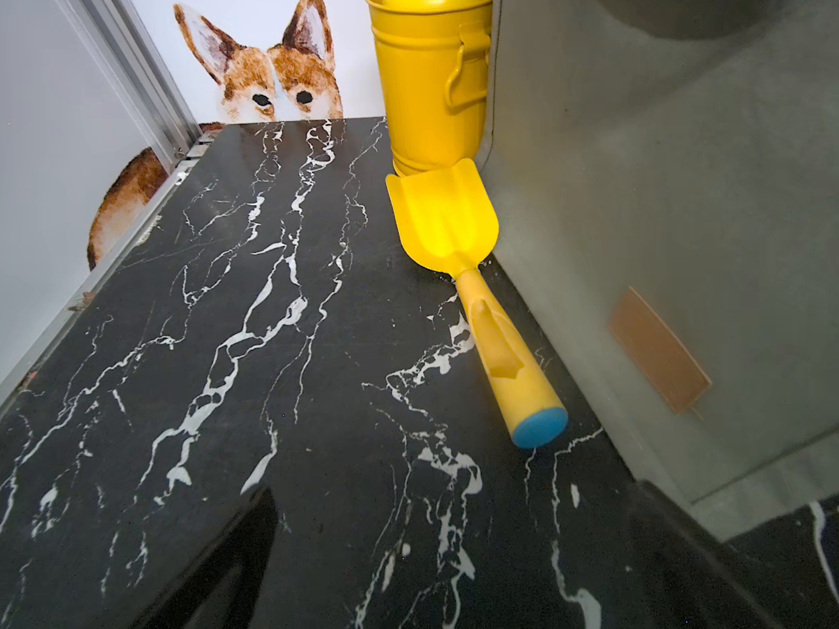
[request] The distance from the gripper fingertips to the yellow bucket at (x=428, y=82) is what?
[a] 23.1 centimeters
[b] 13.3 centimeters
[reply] [a] 23.1 centimeters
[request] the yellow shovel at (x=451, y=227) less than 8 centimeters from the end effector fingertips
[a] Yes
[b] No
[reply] [b] No
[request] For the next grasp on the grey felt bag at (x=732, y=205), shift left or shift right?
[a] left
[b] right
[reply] [b] right
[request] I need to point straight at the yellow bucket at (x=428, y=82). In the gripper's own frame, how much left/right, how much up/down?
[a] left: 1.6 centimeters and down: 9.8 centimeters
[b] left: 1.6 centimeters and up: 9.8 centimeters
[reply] [b] left: 1.6 centimeters and up: 9.8 centimeters
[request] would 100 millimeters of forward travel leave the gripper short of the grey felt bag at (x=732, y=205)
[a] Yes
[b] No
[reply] [b] No
